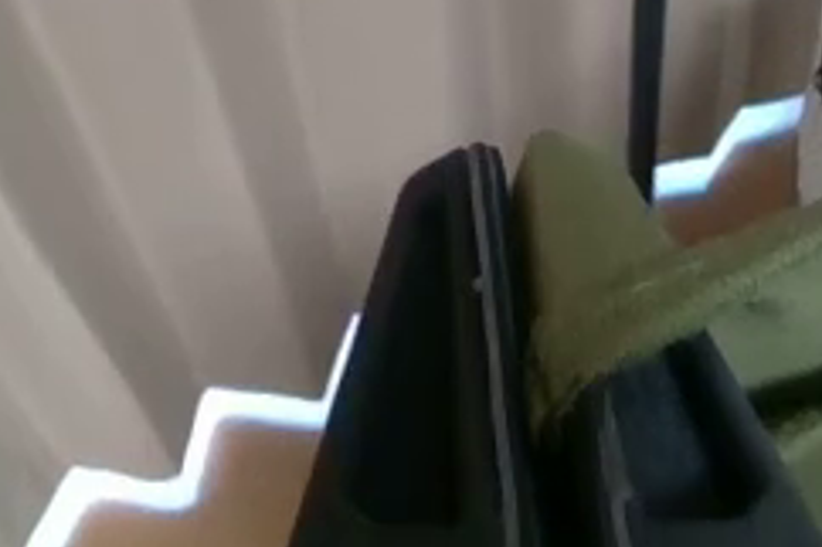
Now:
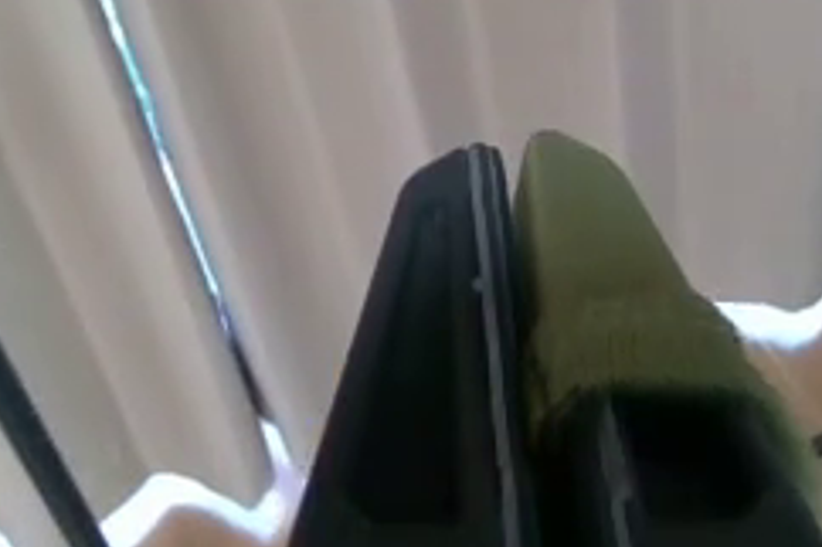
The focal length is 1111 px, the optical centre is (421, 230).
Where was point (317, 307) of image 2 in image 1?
out of view
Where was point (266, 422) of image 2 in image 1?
out of view
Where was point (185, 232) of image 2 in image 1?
out of view
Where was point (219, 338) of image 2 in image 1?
out of view
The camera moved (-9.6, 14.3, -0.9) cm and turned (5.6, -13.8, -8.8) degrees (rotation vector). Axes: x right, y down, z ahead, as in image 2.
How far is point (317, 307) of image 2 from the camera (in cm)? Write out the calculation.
Match in image 1: out of view, so can't triangulate
Depth: about 103.9 cm
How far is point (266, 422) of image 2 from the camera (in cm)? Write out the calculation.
Match in image 1: out of view, so can't triangulate
Depth: about 108.7 cm
